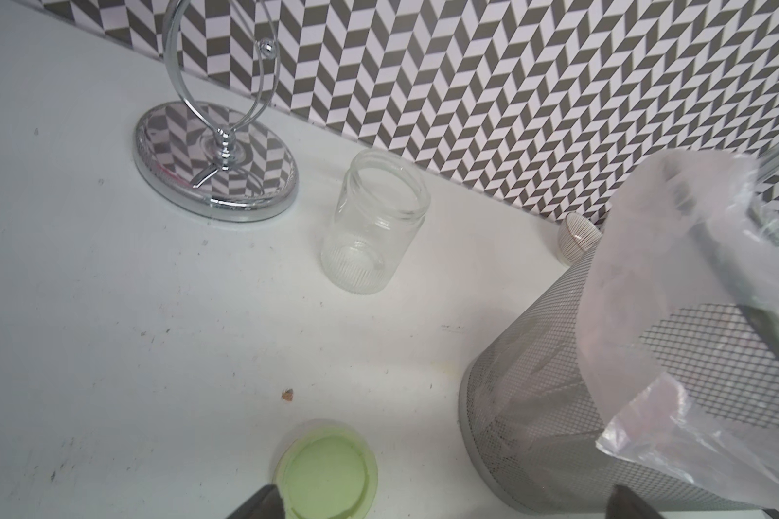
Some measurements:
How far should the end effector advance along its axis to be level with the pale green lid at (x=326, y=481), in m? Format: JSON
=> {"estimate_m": 0.116}
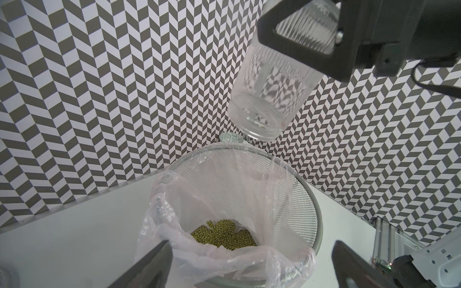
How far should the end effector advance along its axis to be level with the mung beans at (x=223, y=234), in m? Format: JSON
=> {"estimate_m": 0.198}
